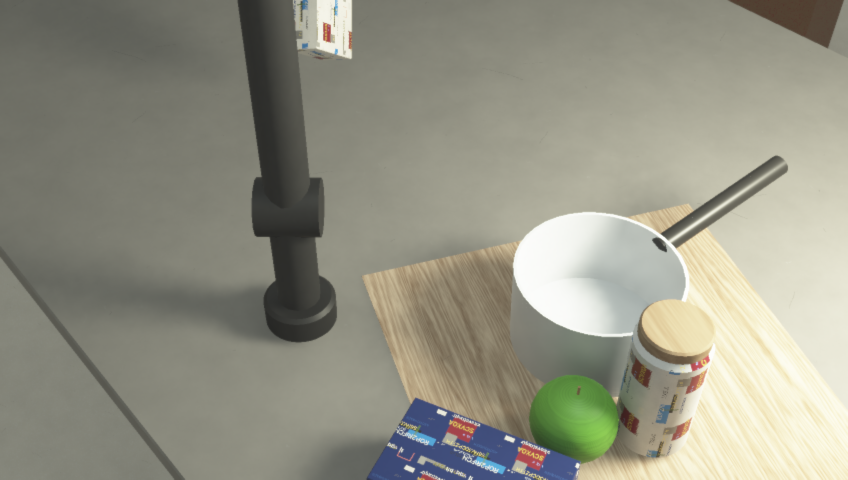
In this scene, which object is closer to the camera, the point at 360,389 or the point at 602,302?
the point at 360,389

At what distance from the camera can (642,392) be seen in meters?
0.871

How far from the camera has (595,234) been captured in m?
1.050

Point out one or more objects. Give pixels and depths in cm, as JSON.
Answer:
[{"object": "jar", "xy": [664, 377], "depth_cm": 84.4}]

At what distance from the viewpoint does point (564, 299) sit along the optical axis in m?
1.068

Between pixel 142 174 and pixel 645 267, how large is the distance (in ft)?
2.016

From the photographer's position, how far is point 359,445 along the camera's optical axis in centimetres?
93.7

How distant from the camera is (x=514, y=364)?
1008 millimetres

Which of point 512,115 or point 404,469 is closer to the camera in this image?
point 404,469

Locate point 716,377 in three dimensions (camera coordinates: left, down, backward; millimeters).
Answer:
(-293, 138, -998)

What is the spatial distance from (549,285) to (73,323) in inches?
19.97

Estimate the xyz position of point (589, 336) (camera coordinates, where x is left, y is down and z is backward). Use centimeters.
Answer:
(-15.2, 8.9, -91.4)

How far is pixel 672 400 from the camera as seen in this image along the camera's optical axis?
33.95 inches

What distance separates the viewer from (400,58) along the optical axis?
4.632 ft

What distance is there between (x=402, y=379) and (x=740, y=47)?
774mm

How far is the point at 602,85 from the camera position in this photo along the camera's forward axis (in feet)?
4.483

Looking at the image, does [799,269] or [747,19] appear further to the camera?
[747,19]

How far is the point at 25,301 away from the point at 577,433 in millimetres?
1809
